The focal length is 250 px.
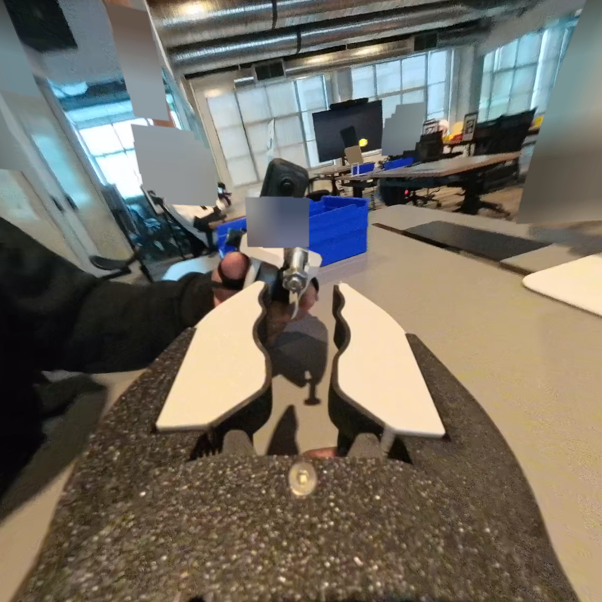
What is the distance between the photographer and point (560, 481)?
0.142m

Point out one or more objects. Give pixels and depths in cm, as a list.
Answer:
- table [456,325]: 27.2 cm

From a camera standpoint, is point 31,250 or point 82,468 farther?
point 31,250

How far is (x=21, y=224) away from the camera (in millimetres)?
2148

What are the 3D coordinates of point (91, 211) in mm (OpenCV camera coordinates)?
(-2622, -1118, 3164)

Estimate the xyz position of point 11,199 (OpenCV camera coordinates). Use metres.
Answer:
(-2.429, -0.851, 2.119)

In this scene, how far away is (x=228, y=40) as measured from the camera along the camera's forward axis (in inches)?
156.20

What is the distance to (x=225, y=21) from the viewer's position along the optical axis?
135.64 inches

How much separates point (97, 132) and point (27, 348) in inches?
214.99

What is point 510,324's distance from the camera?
0.841ft

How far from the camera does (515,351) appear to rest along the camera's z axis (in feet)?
0.746

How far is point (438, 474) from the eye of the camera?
53mm

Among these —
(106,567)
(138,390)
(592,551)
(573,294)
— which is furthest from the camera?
(573,294)

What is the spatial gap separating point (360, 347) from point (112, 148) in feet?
18.845

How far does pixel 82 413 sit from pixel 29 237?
21.4 cm

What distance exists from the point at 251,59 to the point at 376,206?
340.9cm

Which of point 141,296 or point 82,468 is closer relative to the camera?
point 82,468

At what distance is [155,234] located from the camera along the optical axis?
171.47 inches
